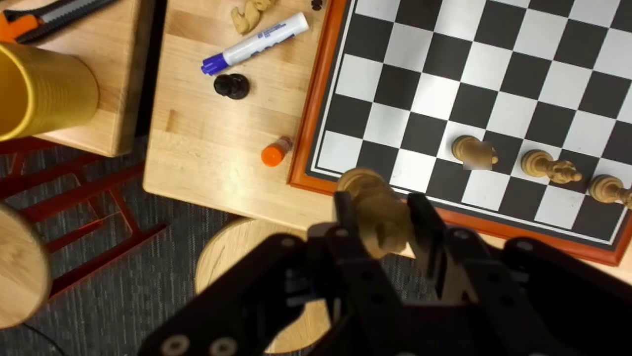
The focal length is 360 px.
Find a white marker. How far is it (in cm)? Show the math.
Pixel: (293, 26)
Edges: (202, 71), (305, 20)
Size in pixels = sqrt((305 - 202)^2 + (71 - 20)^2) = 115 px
Actual size: about 11.9 cm
Depth = focal length * actual size / size in pixels = 360 * 11.9 / 115 = 37.3 cm
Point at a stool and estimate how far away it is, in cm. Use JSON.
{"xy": [244, 233], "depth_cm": 76.4}
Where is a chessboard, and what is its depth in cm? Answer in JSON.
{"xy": [499, 70], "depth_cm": 35.7}
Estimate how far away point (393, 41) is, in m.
0.357
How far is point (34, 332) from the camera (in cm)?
162.9
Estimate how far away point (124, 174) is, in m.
1.188
